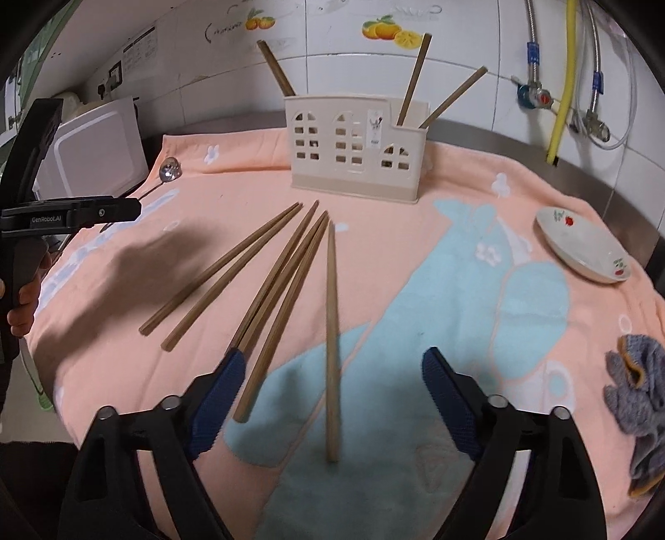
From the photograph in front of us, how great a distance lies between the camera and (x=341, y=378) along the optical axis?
0.152 m

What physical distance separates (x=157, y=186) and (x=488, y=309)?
63.9 cm

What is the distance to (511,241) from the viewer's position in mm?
269

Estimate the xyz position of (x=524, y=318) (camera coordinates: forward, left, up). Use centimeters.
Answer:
(17.7, -17.0, -3.2)

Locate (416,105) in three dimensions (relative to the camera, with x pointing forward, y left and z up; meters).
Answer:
(0.277, -0.117, 0.244)

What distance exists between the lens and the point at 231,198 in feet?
1.164

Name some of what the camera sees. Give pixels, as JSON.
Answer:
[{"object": "crumpled grey cloth", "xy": [640, 398]}, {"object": "small white dish", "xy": [582, 245]}]

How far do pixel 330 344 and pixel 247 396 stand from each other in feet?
0.211

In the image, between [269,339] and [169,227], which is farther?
[169,227]

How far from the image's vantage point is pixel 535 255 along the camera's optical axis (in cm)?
24.7

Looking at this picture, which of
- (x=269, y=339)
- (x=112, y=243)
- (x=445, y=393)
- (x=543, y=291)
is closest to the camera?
(x=445, y=393)

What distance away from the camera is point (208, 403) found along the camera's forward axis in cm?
7.1

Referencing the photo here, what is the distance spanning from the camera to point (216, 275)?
0.226m

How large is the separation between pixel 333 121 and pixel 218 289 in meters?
0.244

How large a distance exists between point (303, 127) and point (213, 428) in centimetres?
34.7

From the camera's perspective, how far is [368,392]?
145 millimetres

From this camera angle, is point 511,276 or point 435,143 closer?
point 511,276

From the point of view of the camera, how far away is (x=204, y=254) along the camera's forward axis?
250 mm
